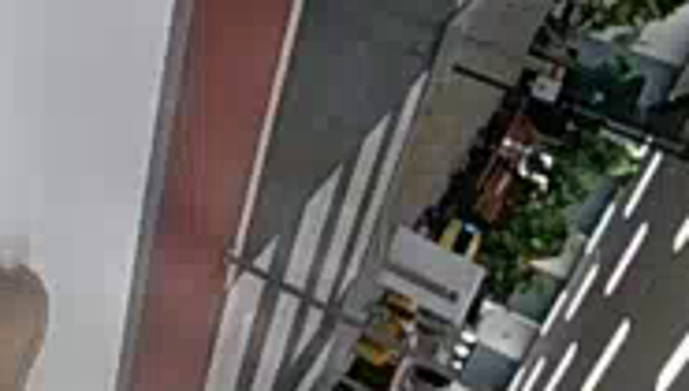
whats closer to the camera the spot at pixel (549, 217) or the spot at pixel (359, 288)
spot at pixel (359, 288)
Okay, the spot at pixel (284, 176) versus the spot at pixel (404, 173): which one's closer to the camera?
spot at pixel (284, 176)
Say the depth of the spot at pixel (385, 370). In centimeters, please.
966
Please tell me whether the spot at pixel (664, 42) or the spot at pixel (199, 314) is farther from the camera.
spot at pixel (664, 42)
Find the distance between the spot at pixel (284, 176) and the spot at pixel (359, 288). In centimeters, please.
400
